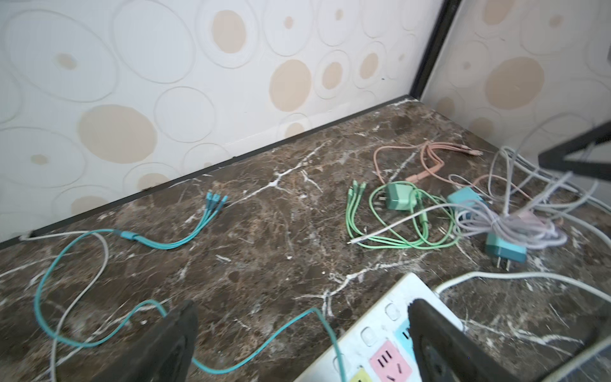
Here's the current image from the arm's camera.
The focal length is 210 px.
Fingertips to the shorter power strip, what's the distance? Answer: 20.3 cm
